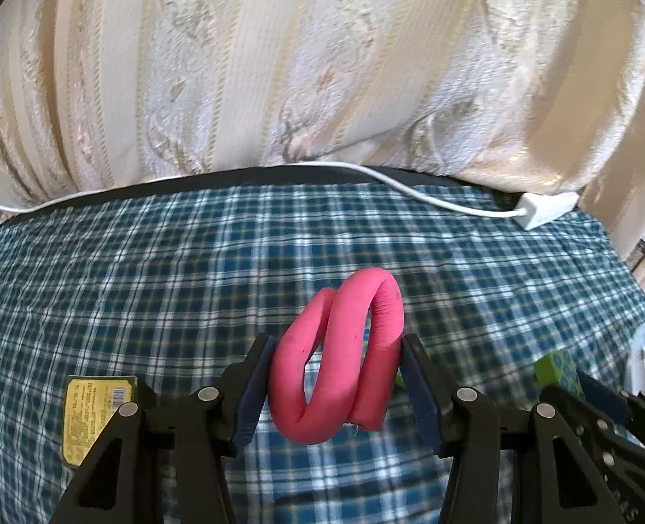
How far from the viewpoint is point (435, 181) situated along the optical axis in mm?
337

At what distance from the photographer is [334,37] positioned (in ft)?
0.712

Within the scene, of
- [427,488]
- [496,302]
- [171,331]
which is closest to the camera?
[427,488]

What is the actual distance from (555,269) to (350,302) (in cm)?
29.5

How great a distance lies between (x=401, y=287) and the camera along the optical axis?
22.3 centimetres

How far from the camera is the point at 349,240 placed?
258mm

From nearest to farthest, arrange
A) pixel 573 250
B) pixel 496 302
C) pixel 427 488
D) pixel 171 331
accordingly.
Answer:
pixel 427 488
pixel 171 331
pixel 496 302
pixel 573 250

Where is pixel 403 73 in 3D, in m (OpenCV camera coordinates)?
(0.077, -0.184, 0.225)

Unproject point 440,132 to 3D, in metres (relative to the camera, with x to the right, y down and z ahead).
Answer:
(0.127, -0.142, 0.266)

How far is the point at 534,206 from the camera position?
0.271 metres

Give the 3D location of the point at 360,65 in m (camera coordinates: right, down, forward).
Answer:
(0.036, -0.204, 0.241)

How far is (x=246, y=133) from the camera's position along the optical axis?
11.63 inches

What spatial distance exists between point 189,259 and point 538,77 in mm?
482

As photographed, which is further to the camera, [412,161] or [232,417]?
[412,161]

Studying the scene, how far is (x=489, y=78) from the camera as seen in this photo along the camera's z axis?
0.628 ft

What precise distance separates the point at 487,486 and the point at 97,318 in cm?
26.7

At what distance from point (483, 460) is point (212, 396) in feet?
0.240

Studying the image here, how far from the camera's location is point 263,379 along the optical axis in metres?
0.092

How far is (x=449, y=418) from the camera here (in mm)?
62

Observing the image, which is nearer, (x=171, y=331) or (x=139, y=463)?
(x=139, y=463)

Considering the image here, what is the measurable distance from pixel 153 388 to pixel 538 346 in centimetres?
29.9

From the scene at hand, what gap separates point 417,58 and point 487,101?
82 mm

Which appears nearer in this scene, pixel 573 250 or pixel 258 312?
pixel 258 312
